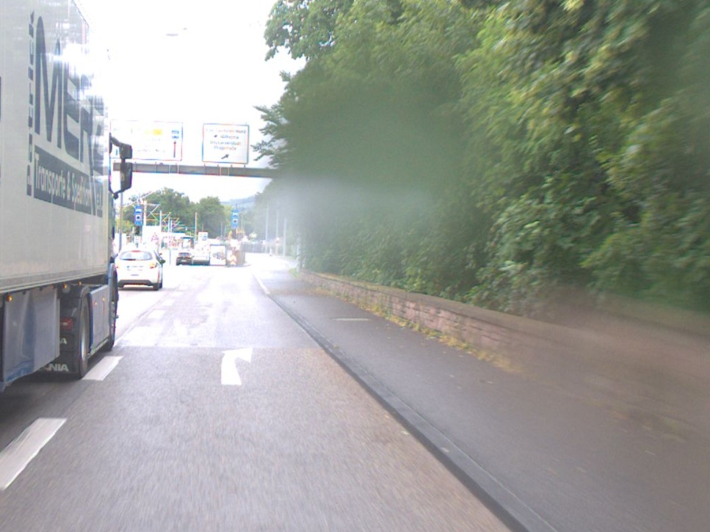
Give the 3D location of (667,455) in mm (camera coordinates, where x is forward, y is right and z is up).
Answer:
(8753, 2226, -1289)

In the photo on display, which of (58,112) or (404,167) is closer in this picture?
(58,112)

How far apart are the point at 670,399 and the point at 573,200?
6.99 m

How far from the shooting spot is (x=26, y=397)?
1175 centimetres

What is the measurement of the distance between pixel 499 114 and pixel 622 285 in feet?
13.6

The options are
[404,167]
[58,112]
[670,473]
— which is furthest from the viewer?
[404,167]

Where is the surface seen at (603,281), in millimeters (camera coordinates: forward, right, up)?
(15478, 3154, -185)

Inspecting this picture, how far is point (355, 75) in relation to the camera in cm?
2711

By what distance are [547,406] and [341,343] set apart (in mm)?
7160

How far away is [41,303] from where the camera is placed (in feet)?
33.8

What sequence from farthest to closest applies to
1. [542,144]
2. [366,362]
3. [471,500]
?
[542,144], [366,362], [471,500]

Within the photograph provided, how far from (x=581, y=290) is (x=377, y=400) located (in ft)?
18.6

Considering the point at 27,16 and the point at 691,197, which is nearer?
the point at 27,16

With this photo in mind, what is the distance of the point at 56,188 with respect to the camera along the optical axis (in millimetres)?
10683

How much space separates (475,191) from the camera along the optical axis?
19786mm

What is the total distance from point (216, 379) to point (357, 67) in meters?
14.3

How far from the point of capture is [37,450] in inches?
344

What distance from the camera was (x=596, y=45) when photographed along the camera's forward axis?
10950 mm

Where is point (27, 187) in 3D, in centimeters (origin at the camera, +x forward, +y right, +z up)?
(913, -257, 59)

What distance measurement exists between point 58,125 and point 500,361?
7187 millimetres

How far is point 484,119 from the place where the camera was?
18.8 m

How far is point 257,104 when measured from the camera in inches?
2144

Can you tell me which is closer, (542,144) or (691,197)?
(691,197)
